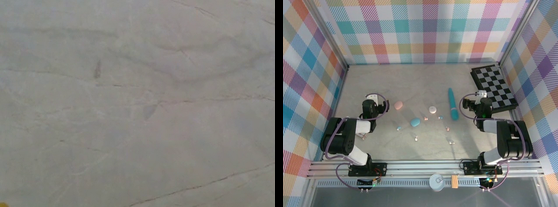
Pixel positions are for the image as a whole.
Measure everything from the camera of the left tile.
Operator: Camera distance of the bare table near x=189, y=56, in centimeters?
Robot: Around 20.6 cm.
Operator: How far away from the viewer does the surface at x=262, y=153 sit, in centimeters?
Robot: Around 16.5 cm.
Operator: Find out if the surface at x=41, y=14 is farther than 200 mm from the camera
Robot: Yes.
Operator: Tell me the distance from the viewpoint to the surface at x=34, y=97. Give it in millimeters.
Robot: Around 198 mm.
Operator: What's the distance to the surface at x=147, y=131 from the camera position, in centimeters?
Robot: Around 17.9 cm.
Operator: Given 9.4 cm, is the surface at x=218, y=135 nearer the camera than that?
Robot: No.
